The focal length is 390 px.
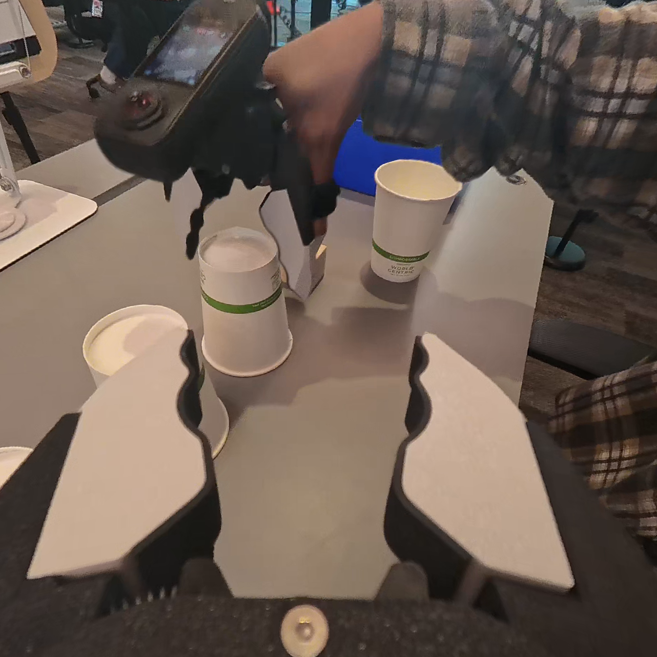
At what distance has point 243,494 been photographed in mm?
283

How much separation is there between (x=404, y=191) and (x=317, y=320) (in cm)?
18.3

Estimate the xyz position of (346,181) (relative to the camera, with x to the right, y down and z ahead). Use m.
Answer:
(0.024, -0.221, 0.631)

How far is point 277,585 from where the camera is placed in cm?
24.2

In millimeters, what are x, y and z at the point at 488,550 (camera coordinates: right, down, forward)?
(25, 36, 61)

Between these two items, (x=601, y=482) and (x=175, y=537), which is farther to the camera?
(x=601, y=482)

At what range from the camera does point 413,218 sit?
41.2 centimetres

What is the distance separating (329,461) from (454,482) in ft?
0.818

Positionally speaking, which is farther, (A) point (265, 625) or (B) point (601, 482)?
(B) point (601, 482)

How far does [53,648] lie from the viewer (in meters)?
0.045

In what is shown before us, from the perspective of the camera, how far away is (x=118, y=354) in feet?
0.761

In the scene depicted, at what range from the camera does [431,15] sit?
261 millimetres

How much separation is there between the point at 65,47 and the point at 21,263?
15.568 ft

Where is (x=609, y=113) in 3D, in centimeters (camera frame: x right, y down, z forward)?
(18.4, -13.9, 28.4)

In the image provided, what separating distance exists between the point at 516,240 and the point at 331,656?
0.602 metres

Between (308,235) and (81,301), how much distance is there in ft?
0.944

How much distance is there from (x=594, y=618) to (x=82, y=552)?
7.5cm

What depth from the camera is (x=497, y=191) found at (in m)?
0.672

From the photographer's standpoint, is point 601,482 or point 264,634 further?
point 601,482

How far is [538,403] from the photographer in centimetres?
130.9

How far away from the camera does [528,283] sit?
0.501 metres
